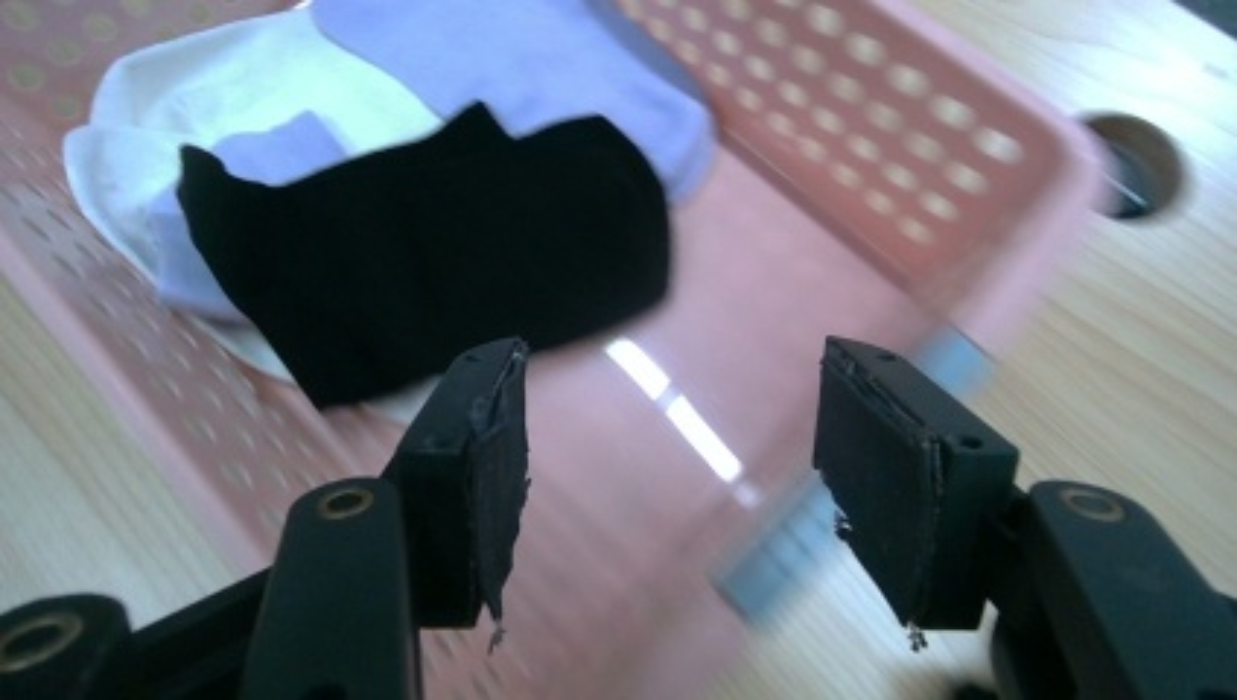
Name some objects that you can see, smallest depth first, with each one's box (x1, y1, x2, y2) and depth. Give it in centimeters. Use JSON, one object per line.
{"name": "black sock", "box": [178, 108, 668, 408], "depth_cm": 20.8}
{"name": "pink plastic basket", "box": [0, 0, 1100, 697], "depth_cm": 21.0}
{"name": "purple sock", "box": [149, 114, 347, 321], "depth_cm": 24.0}
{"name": "purple sock", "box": [309, 0, 715, 201], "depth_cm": 25.2}

